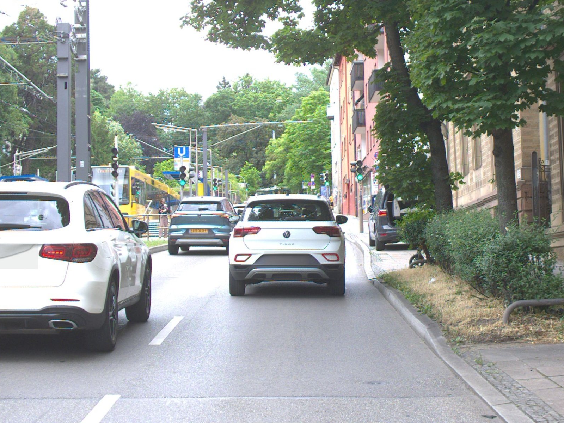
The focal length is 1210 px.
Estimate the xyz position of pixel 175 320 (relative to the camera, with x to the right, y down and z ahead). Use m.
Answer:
(-1.30, 1.31, 14.66)

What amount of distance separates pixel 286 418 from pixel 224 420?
427 millimetres

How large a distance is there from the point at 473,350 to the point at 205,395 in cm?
320

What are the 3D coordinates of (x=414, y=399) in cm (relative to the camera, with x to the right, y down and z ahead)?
(101, 142, 917)

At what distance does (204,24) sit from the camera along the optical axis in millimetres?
19577

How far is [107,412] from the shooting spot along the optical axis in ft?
28.4

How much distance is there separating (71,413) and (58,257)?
2.04 meters

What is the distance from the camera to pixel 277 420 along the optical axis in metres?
8.39

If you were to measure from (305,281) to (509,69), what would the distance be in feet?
22.2

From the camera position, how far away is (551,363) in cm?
1049

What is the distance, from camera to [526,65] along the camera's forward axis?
11.2 meters

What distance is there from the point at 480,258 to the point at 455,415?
5.37 meters

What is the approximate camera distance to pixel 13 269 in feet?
33.5

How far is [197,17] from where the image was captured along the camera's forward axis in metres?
19.4

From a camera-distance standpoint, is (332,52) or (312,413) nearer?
(312,413)

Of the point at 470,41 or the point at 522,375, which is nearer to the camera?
the point at 522,375

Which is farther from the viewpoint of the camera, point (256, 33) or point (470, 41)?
point (256, 33)

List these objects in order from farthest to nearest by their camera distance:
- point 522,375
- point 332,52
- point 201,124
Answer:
point 201,124 > point 332,52 > point 522,375

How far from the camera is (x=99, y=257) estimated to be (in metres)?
10.6

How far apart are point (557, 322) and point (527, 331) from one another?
1.18 ft

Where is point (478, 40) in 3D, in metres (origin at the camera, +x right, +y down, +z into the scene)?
(1.93, -1.67, 11.85)

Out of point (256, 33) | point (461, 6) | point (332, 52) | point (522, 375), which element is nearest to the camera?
point (522, 375)

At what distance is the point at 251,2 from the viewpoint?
17651mm
